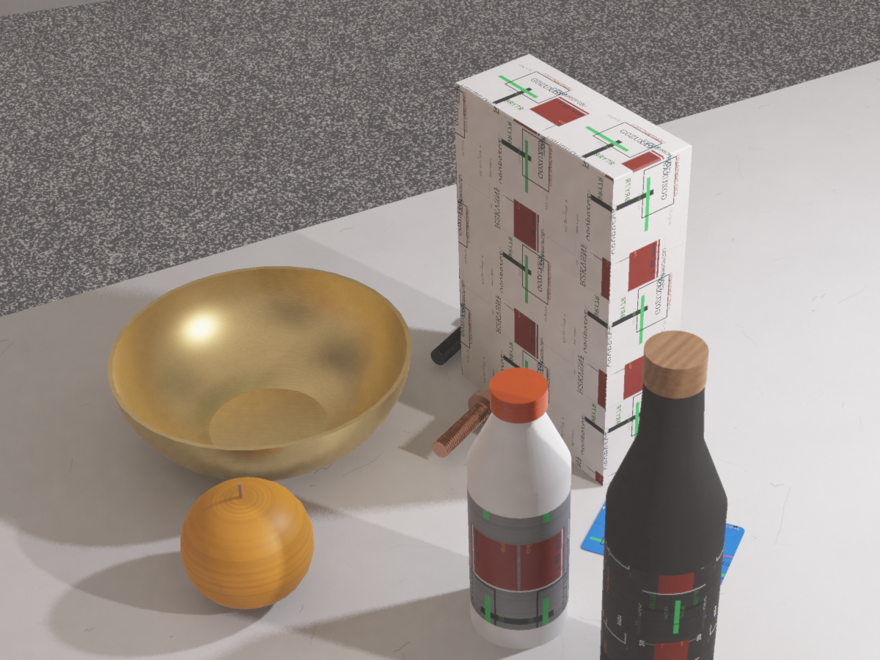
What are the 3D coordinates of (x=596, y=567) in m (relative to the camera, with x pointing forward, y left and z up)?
(1.015, -0.092, -0.139)

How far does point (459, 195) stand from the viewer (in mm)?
1078

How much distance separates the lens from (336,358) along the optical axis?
3.794 ft

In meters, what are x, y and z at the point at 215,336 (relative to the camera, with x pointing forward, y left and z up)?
(1.163, 0.151, -0.004)

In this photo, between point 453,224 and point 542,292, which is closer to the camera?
point 542,292

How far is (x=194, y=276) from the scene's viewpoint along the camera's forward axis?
4.166 ft

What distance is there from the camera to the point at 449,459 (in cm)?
109.7

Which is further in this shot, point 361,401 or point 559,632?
point 361,401

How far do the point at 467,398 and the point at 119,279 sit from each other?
55.13 inches

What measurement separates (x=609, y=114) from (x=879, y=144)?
473 mm

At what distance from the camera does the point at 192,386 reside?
1144mm

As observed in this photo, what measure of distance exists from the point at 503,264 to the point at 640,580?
276mm

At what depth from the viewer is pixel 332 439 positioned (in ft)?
3.365

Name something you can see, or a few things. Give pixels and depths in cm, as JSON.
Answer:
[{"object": "bowl", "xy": [261, 370], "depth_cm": 116.4}, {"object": "box", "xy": [567, 246], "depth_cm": 100.1}]

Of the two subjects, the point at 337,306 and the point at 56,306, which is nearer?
the point at 337,306

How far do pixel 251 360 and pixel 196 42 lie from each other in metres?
1.975

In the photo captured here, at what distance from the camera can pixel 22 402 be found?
3.794ft

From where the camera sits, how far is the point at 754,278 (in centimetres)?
124.7
